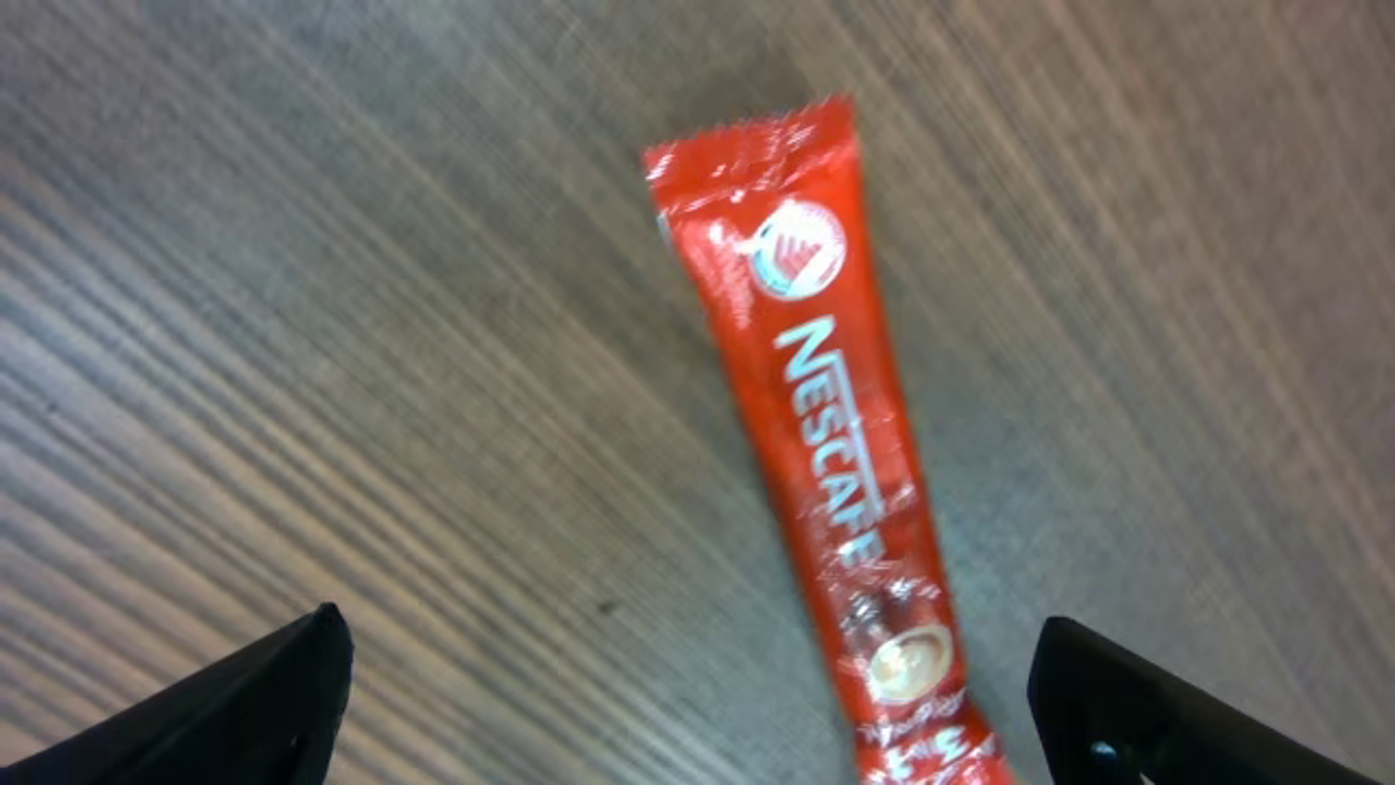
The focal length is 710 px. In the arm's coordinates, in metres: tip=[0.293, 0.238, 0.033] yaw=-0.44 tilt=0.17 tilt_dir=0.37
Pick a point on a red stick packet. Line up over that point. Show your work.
Red stick packet: pixel (753, 184)
Where the gripper would land: (664, 504)
Error right in the picture ≈ 0.014 m
Error up in the picture ≈ 0.060 m
Picture right, in the arm's axes = (cos(yaw), sin(yaw)) = (cos(-0.44), sin(-0.44)) = (0.905, -0.426)
Picture up, in the arm's axes = (-sin(yaw), cos(yaw)) = (0.426, 0.905)
Move = error right × picture right + error up × picture up = 0.014 × (0.905, -0.426) + 0.060 × (0.426, 0.905) = (0.038, 0.048) m
New position = tip + move = (0.293, 0.238) + (0.038, 0.048) = (0.331, 0.286) m
Length of the move = √(0.038² + 0.048²) = 0.061 m
Already lined up (within 0.02 m)? 0.061 ≥ 0.02, so no
